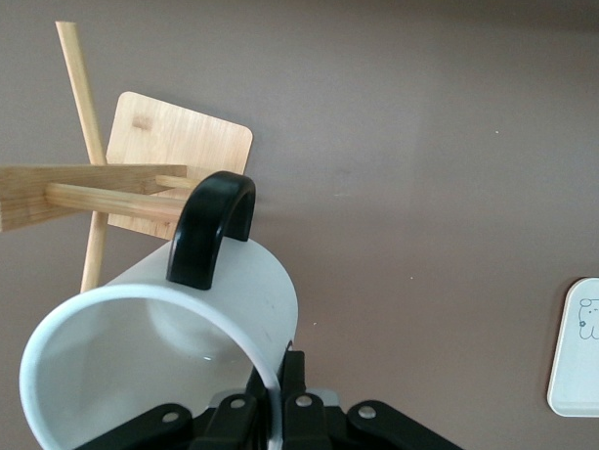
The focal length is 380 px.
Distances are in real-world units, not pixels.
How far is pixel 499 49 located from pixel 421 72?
4.24 inches

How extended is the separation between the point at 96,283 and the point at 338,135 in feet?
1.084

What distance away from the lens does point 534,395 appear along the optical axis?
56.1 centimetres

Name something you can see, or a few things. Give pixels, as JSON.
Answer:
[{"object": "cup", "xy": [199, 314]}]

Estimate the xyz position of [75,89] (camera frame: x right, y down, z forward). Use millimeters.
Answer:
(-132, -80, 225)

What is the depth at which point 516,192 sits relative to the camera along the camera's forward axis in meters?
0.511

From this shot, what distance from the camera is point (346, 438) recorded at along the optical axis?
10.6cm

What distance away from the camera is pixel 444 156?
494 mm

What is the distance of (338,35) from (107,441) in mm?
473

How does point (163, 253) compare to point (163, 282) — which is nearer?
point (163, 282)

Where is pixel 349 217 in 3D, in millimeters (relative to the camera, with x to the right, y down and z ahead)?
(65, -9, 496)

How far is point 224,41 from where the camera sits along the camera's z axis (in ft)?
1.480

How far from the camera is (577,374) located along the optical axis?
1.831 ft

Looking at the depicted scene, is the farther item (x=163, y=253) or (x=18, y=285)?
(x=18, y=285)

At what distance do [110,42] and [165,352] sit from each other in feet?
1.310

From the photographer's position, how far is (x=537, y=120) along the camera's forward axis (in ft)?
1.635

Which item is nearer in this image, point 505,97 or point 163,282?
point 163,282

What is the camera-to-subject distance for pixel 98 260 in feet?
0.817
